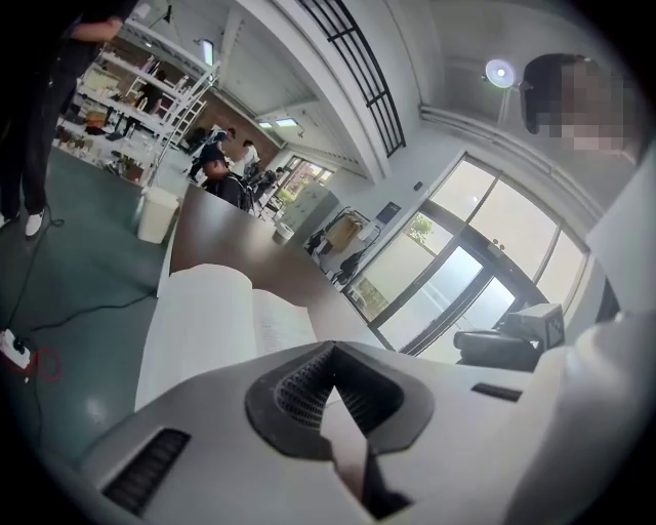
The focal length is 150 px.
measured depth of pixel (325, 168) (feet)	14.8
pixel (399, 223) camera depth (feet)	9.0
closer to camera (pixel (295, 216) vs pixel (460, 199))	pixel (460, 199)
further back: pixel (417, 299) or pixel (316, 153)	pixel (316, 153)
